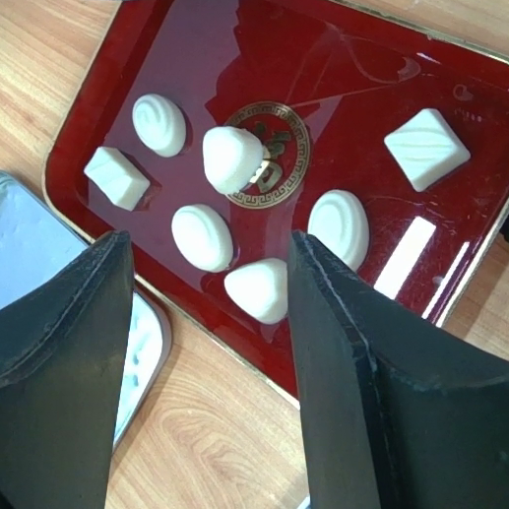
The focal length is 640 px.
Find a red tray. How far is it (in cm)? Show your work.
Position in the image: (231, 46)
Opposite edges: (195, 319), (368, 14)
Size in the image = √((368 - 195)² + (319 - 14)²) = 351 px
Actual size ≈ 17.1 cm
Depth = focal length · actual size / size in the image = 640 · 17.1 / 351 = 31.2 cm
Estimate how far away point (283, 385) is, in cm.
28.8
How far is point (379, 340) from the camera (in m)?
0.083
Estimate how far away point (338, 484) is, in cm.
8.6
